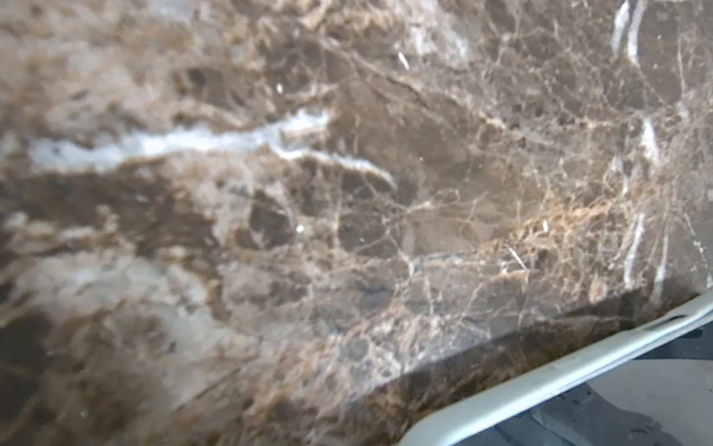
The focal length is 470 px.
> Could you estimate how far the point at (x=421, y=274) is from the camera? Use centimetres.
10.5 centimetres
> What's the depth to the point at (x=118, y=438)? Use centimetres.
7.9 centimetres
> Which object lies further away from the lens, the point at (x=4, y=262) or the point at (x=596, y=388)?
The point at (x=596, y=388)
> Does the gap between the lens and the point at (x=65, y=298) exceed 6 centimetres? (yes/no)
Yes
